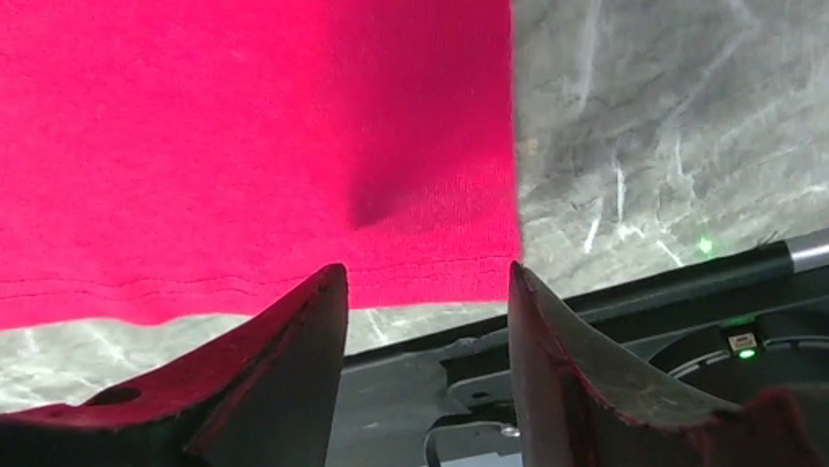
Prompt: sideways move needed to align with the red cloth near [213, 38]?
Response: 3.7 centimetres left, roughly.

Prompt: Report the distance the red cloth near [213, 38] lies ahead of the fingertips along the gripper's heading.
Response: 1.4 centimetres more.

